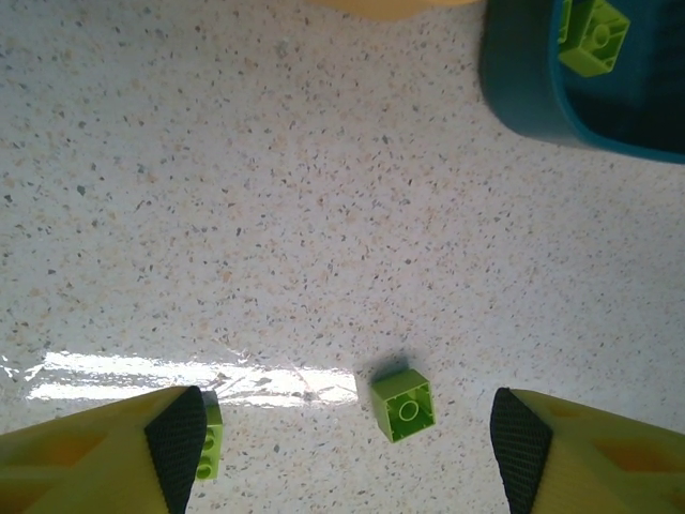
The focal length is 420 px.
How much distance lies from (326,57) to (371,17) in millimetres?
31

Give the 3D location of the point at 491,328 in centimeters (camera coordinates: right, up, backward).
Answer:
(10.5, -5.0, -29.2)

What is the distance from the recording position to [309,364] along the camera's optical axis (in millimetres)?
245

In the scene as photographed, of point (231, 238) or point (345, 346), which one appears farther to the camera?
point (345, 346)

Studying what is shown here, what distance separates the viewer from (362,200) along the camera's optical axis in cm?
23.9

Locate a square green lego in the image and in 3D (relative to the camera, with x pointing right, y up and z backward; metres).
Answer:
(404, 404), at (0.037, -0.088, -0.248)

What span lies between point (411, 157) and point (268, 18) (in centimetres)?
10.6

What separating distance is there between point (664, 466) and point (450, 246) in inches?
8.25

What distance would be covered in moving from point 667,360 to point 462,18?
35.3cm

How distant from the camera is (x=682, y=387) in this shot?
0.394 meters

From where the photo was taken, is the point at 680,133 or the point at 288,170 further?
the point at 680,133

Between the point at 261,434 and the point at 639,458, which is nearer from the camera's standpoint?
the point at 639,458

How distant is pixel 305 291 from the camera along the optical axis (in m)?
0.236

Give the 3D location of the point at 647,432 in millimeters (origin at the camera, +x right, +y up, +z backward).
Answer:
(50, -29, -68)

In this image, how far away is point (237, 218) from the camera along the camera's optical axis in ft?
0.705

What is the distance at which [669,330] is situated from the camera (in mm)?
370

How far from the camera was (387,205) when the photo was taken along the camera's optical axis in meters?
0.245

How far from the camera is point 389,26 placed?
8.91 inches
